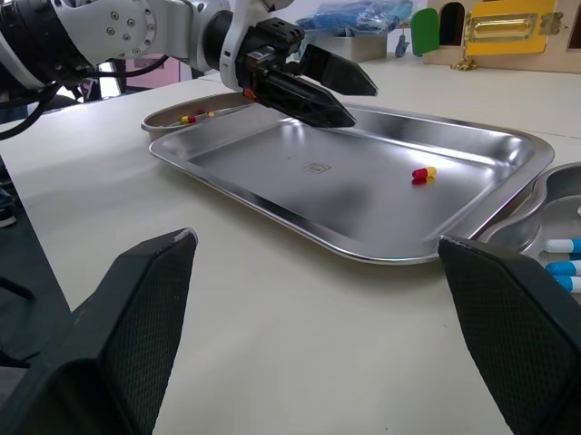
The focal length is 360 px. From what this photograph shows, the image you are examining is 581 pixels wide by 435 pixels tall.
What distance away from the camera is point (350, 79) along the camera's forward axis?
299 mm

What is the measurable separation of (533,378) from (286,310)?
4.68 inches

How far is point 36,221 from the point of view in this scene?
0.282 metres

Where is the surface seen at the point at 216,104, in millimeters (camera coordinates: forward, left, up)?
(496, 106, 160)

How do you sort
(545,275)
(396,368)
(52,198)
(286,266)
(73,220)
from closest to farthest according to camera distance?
(545,275) → (396,368) → (286,266) → (73,220) → (52,198)

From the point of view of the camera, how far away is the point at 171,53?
0.295 metres

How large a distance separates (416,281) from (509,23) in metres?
0.517

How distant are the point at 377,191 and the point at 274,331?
0.144 metres

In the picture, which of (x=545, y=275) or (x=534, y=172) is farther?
(x=534, y=172)

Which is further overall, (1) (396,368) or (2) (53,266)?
(2) (53,266)

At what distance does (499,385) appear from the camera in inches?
2.94

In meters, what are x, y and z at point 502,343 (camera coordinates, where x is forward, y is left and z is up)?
(0.073, -0.044, -0.026)

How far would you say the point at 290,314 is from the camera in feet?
0.558

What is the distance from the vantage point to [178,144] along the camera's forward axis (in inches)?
14.21

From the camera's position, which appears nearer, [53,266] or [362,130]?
[53,266]

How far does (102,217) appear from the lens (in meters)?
0.276

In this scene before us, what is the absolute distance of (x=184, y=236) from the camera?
0.309ft

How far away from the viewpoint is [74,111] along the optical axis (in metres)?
0.622

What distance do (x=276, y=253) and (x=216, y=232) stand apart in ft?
0.167

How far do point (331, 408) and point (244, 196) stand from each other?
5.62 inches

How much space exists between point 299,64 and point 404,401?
265mm

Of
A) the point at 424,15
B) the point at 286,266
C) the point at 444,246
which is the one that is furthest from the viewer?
the point at 424,15

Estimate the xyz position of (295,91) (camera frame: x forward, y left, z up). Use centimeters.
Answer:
(24.8, -0.2, 8.9)
